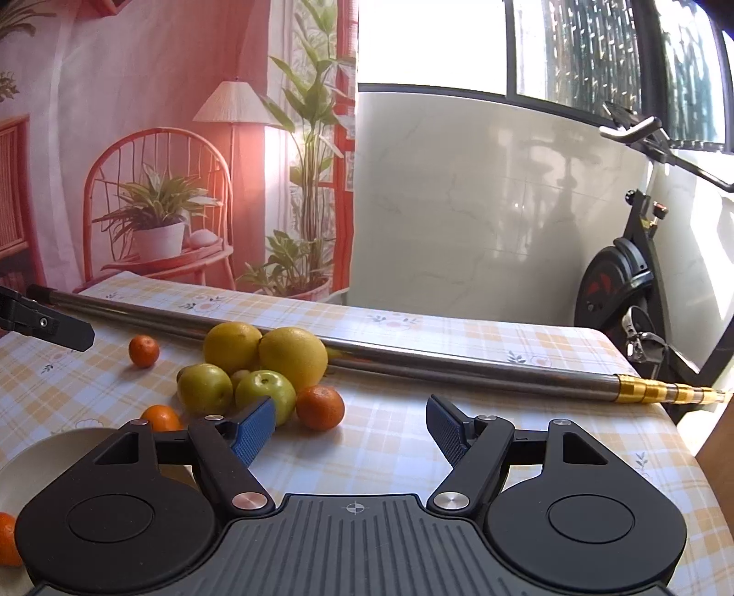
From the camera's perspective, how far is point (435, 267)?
1.376m

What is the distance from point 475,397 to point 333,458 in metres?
0.145

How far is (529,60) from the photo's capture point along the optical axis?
3.369ft

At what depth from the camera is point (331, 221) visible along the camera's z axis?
45.78 inches

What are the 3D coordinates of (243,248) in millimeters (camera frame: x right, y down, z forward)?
(-317, -210, 954)

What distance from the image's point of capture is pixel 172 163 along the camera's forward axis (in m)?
0.697

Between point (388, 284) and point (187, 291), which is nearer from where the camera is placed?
point (187, 291)

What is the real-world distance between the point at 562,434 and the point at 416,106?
137.8cm

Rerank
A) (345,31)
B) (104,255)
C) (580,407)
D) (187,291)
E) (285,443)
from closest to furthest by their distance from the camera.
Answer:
1. (285,443)
2. (580,407)
3. (187,291)
4. (104,255)
5. (345,31)

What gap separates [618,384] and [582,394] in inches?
1.74

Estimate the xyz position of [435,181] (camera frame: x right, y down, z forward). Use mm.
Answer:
(328, -546, 1238)

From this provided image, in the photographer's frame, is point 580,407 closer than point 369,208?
Yes

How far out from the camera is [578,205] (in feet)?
3.702

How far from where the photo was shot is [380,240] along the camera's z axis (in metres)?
1.370

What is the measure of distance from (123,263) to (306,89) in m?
0.740

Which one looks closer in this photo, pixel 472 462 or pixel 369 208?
pixel 472 462

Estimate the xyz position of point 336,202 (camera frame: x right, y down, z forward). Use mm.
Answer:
(-52, -411, 1148)

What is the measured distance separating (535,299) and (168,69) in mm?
1541

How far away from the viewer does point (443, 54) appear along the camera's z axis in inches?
43.39

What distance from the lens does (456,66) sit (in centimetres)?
111.5

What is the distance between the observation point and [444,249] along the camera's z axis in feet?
4.389

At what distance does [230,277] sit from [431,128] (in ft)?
3.055

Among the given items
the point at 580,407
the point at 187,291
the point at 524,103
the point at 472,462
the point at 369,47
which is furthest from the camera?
the point at 369,47
